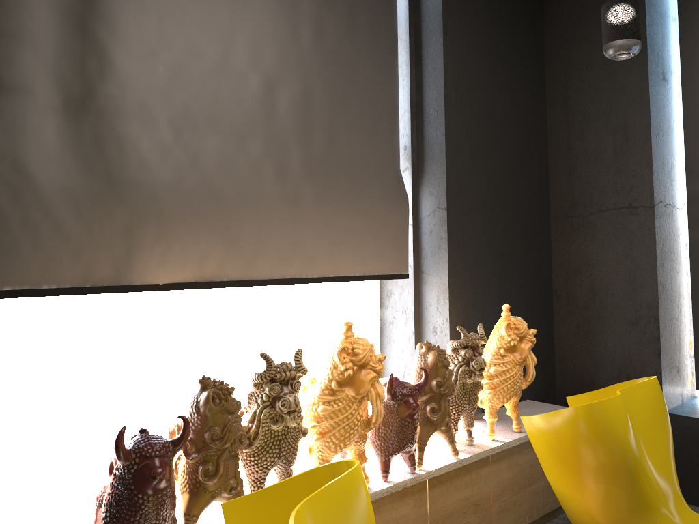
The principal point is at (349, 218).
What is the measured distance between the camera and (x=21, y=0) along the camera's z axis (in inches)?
85.7

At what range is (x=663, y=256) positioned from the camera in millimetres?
3664

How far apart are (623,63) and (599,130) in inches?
16.9

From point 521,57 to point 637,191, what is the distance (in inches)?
44.6

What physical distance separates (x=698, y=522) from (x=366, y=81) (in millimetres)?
2507

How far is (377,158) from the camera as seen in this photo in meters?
3.35

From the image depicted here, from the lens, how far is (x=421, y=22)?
357cm

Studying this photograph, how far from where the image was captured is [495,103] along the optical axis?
3.76 metres

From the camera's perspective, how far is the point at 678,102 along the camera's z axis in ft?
13.0

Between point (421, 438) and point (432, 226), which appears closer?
point (421, 438)

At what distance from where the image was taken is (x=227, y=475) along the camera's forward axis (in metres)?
1.90

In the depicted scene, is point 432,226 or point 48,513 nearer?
point 48,513

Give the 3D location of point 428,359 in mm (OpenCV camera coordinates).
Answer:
(337, 606, 2582)

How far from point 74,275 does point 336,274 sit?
4.23 feet

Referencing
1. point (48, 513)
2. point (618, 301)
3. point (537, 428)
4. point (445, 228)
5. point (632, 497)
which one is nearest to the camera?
point (48, 513)

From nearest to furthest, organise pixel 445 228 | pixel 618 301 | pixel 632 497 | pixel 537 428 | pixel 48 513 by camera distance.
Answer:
pixel 48 513, pixel 632 497, pixel 537 428, pixel 445 228, pixel 618 301

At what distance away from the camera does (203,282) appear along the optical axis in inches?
102

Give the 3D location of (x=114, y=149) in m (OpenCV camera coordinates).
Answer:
(-0.91, -0.27, 2.35)

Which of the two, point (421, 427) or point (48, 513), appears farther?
point (421, 427)

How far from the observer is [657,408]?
8.38 ft

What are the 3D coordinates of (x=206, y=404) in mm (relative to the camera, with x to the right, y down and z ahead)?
(-437, 568, 1845)

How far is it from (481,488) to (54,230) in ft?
7.12

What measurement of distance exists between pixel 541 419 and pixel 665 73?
2.56 meters
